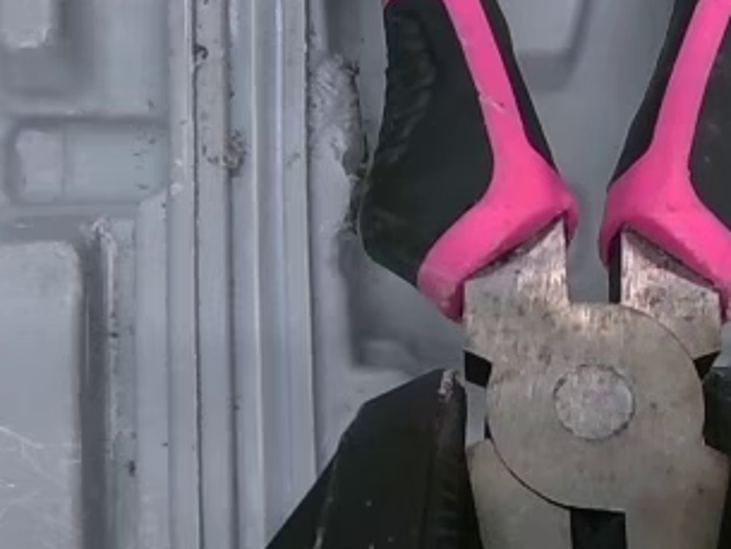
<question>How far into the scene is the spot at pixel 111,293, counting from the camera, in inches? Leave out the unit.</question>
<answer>5.5</answer>
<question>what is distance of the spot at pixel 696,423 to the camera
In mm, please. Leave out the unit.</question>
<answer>84</answer>
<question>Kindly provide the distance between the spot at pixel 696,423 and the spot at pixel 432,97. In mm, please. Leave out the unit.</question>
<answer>44</answer>
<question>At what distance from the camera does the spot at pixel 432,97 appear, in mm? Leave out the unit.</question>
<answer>101</answer>
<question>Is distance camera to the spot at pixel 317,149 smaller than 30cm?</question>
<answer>Yes</answer>
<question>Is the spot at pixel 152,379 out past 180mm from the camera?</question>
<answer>No</answer>
